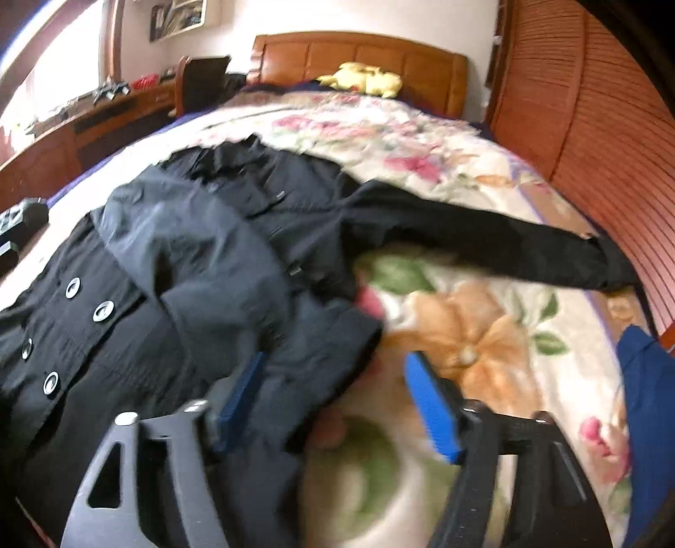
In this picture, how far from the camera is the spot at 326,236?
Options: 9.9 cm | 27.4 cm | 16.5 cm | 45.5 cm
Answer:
27.4 cm
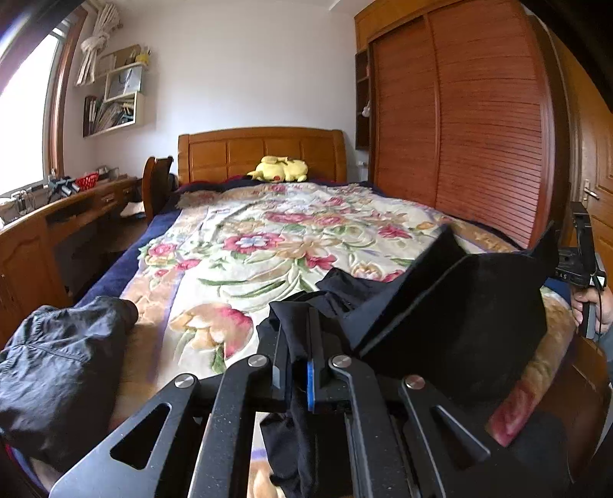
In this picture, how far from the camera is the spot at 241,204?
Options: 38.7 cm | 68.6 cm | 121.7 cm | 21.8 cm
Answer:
121.7 cm
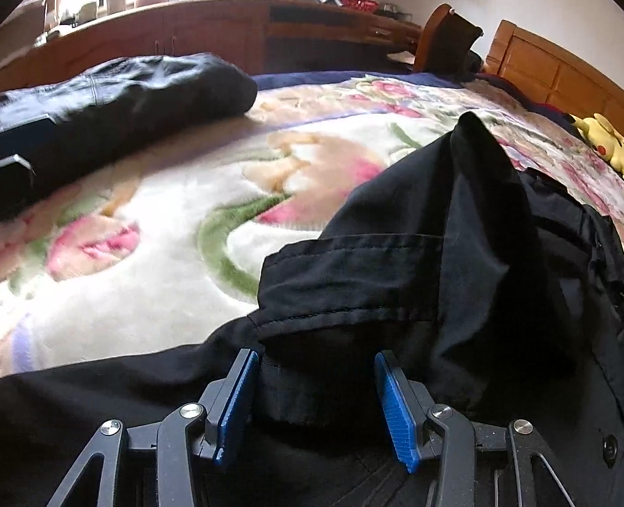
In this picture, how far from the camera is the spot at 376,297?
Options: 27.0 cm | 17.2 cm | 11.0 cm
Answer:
11.0 cm
